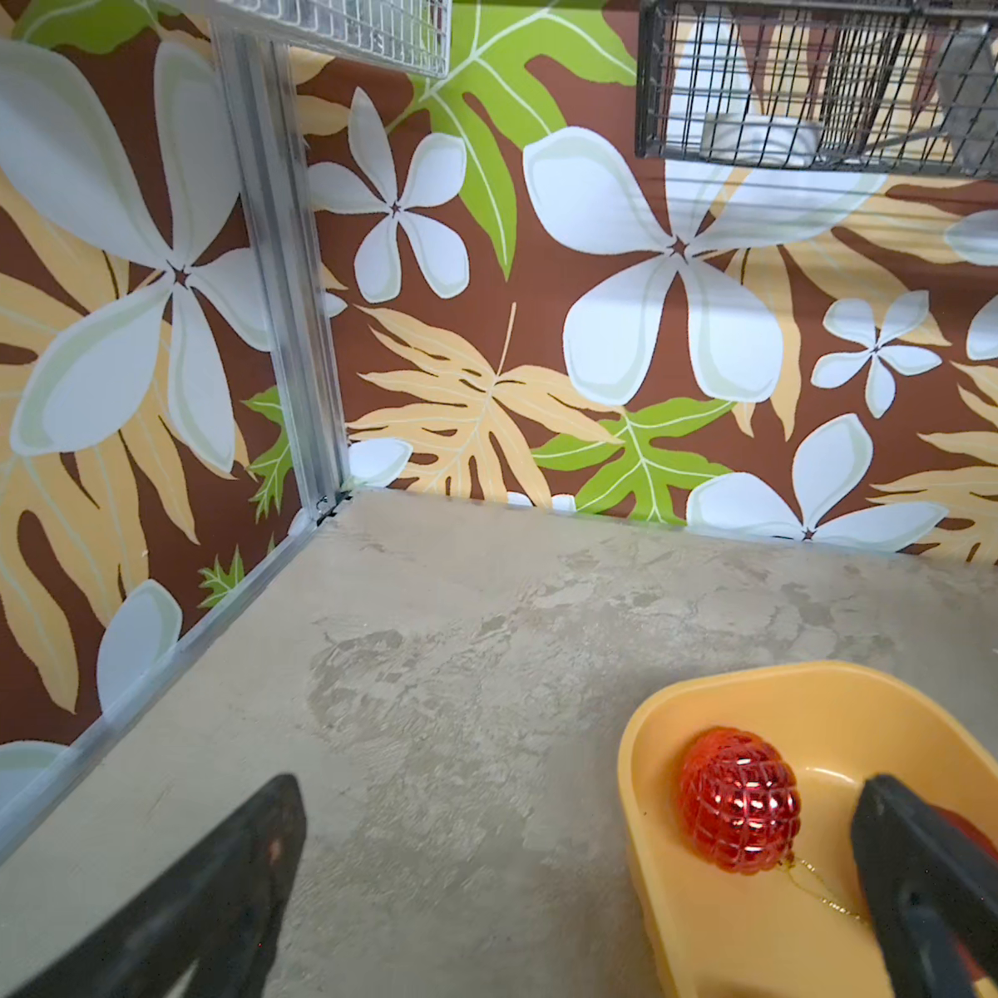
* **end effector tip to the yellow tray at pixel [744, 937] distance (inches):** 8
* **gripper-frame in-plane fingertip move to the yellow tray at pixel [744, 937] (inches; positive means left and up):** (-3, -7)
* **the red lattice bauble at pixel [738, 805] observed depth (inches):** 10
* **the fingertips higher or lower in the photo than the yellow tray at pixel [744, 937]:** higher
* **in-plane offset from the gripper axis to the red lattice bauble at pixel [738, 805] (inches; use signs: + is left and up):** (-3, -5)
